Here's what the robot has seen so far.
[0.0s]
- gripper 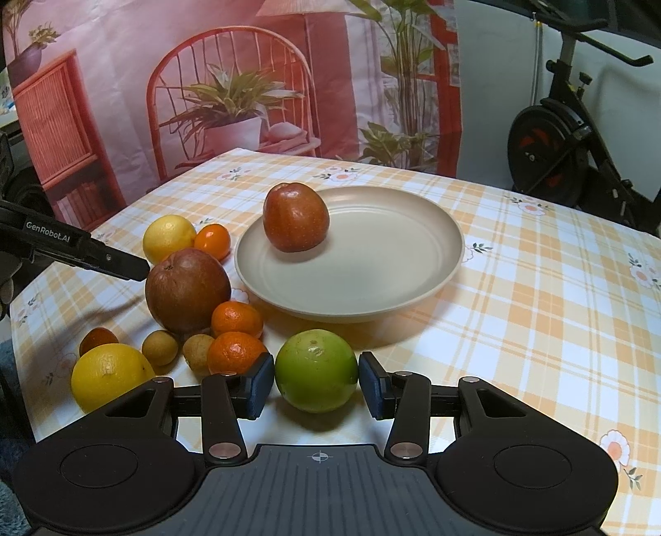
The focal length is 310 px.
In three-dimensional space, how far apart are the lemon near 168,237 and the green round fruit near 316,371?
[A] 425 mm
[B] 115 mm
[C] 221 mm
C
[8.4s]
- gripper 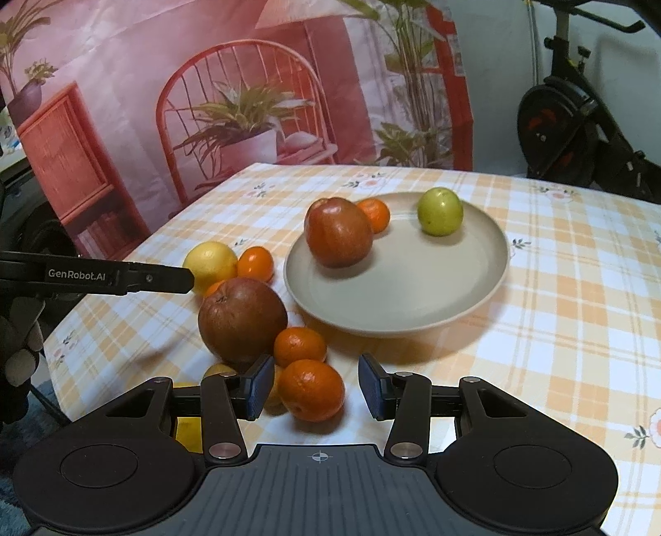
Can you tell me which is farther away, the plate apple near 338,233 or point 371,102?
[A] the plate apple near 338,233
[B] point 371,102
B
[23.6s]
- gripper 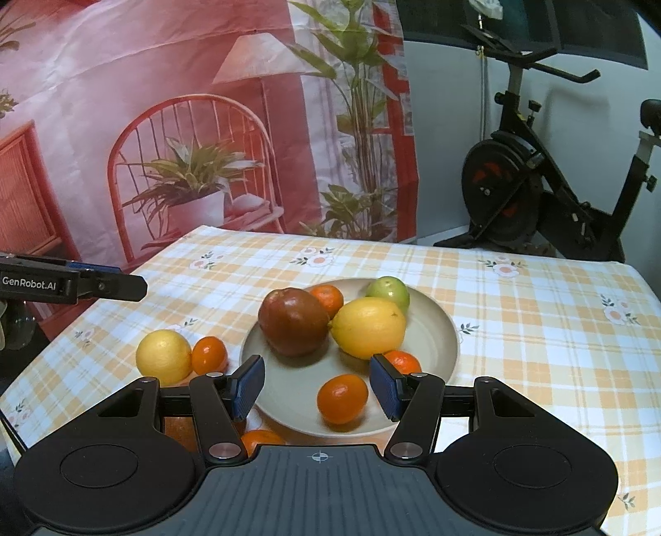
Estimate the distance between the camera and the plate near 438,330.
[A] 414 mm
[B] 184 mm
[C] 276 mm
C
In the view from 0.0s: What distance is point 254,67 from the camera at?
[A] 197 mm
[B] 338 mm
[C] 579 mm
C
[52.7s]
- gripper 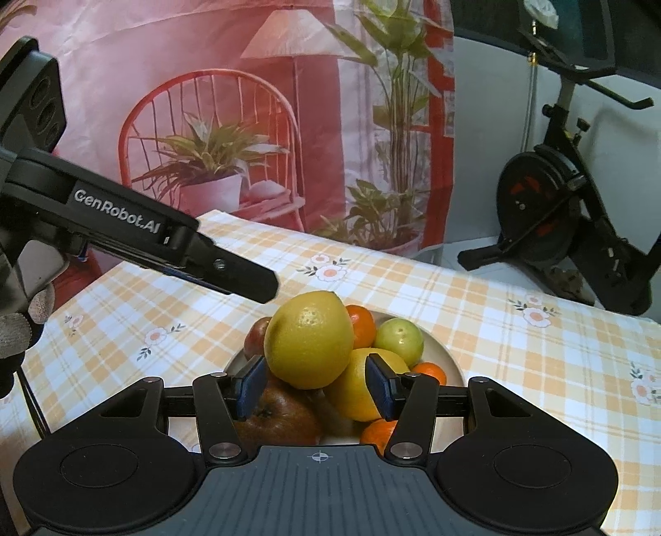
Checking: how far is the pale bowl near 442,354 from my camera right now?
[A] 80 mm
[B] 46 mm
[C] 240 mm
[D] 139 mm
C
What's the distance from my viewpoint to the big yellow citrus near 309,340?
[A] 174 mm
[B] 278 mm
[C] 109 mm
A
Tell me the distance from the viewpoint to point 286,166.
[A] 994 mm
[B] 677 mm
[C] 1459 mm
B
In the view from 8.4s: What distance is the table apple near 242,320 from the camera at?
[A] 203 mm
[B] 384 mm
A
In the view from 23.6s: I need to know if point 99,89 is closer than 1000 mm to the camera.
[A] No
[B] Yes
B
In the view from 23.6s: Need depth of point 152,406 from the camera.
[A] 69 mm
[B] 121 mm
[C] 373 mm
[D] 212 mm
A
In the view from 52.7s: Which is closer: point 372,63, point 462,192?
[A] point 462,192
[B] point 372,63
B
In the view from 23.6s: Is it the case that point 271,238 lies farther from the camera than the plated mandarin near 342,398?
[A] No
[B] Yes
B
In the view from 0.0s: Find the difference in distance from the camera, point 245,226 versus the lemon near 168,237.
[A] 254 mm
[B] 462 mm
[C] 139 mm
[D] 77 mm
D
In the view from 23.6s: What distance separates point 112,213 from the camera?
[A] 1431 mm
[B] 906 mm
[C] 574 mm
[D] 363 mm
C
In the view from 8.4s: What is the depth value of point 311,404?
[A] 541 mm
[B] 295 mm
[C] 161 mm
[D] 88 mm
C
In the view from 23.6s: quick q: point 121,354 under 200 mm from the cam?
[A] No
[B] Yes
A
